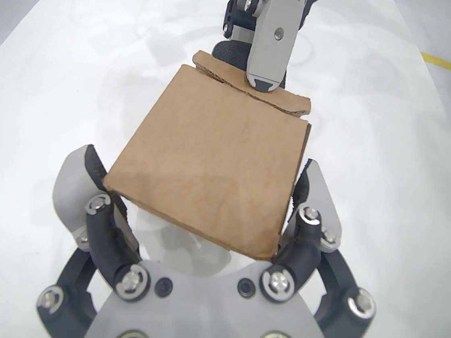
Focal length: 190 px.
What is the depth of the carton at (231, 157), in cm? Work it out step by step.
Real span ≈ 8.3 cm
Edges: (144, 118), (294, 185)
Apparent span = √((294 - 144)² + (185 - 118)²) = 164 px
Distance from the camera = focal length · real span / apparent span = 190 · 8.3 / 164 = 9.6 cm
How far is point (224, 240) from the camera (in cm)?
8.2
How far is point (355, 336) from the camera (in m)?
0.053
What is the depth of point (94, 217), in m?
0.075
